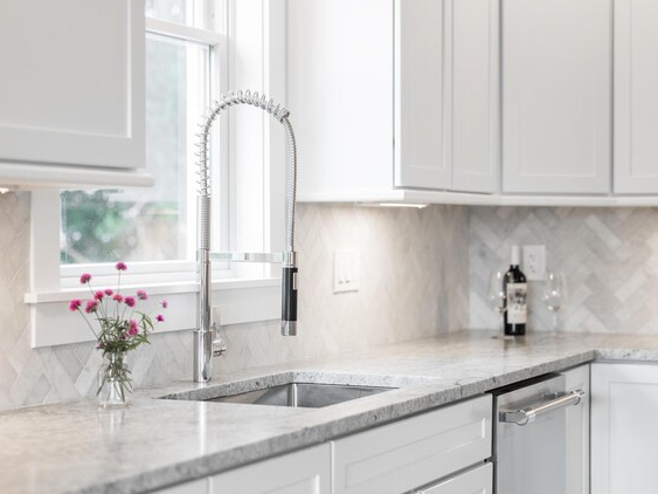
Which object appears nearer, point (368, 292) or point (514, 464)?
point (514, 464)

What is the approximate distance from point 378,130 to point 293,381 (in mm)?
704

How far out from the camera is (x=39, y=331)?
2281mm

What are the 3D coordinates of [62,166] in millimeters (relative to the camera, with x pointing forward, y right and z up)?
(1901, -441, 132)

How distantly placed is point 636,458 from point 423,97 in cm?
126

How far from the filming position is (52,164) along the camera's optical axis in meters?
1.88

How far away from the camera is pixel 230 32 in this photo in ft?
9.96

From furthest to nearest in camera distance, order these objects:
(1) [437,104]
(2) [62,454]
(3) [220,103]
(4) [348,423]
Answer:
(1) [437,104] > (3) [220,103] > (4) [348,423] > (2) [62,454]

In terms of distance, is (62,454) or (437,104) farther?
(437,104)

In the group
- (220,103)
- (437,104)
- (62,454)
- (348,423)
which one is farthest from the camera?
(437,104)

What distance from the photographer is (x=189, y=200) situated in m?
2.90

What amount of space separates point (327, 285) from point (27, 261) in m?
1.17

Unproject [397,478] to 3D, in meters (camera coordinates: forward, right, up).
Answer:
(2.30, 0.14, -0.46)

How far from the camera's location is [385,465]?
7.39 ft

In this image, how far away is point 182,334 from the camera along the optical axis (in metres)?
2.70

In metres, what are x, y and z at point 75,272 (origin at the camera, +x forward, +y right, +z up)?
(2.53, -0.56, -0.06)

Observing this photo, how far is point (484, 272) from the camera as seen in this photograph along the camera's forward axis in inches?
166

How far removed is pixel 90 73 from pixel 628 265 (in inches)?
99.5

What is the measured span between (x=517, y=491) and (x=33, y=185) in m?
1.56

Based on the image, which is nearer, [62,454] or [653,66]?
[62,454]

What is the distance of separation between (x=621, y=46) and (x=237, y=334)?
5.36 ft

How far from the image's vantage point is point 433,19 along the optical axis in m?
3.18

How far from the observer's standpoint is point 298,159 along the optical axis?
311 centimetres
